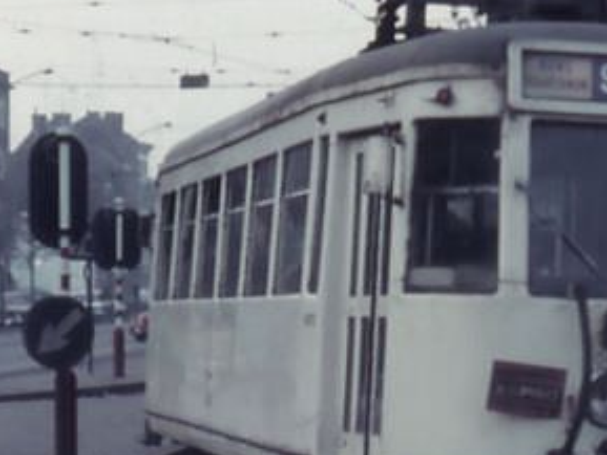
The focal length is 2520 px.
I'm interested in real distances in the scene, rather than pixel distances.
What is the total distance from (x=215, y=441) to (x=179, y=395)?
2.28 metres

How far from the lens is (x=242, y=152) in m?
18.1

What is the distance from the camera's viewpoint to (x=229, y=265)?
60.5 feet

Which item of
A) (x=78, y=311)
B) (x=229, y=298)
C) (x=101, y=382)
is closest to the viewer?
(x=229, y=298)

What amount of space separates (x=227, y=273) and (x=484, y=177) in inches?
211

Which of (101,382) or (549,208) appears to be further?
(101,382)

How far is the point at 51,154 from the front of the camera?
24.0 meters

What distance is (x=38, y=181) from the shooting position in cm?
2399

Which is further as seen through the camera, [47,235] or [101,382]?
[101,382]

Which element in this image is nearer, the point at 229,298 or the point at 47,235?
the point at 229,298

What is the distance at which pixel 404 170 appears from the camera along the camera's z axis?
13682 mm

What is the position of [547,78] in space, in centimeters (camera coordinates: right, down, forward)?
(129, -79, 1330)

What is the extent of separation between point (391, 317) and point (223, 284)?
16.5 feet

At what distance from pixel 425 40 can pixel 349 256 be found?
1465 millimetres

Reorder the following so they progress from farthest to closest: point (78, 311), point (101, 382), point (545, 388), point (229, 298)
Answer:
point (101, 382), point (78, 311), point (229, 298), point (545, 388)

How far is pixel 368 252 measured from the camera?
14169 millimetres

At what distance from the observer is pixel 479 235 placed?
43.8ft

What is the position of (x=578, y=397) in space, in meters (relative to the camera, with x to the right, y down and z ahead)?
(1.42, 0.88, 13.04)

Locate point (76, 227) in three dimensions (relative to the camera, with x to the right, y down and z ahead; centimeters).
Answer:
(-214, 0, 2409)

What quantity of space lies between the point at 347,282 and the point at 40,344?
8939 mm

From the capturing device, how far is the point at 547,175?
522 inches

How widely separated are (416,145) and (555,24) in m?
1.00

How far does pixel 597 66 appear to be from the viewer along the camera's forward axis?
13.3 m
